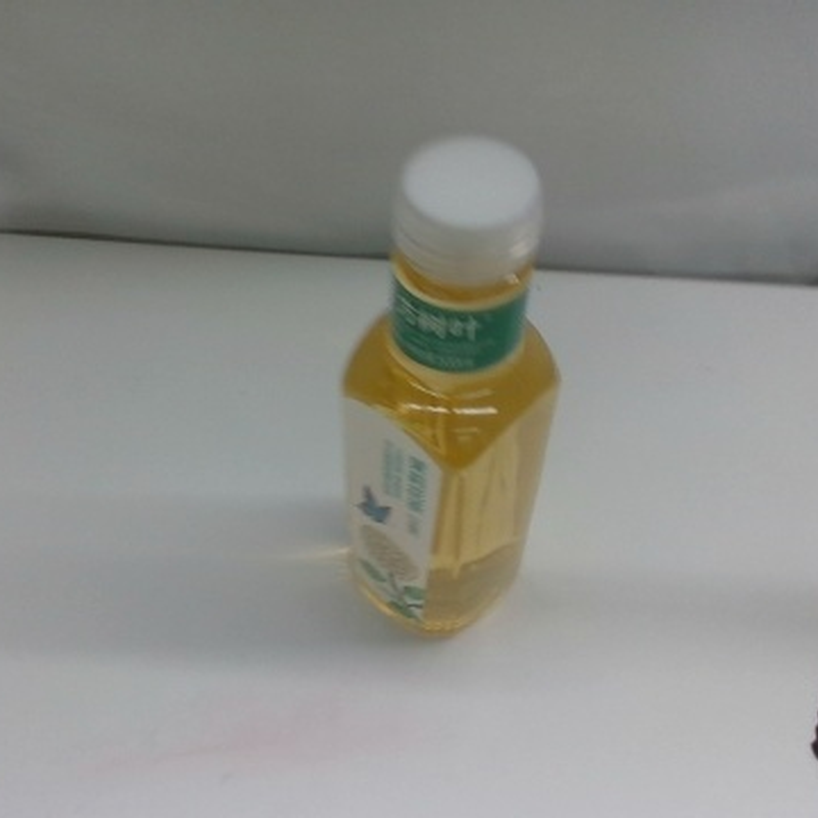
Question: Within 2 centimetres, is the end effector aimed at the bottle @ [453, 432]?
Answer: Nope

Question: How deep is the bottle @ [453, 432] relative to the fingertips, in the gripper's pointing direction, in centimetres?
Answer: 18.4 centimetres

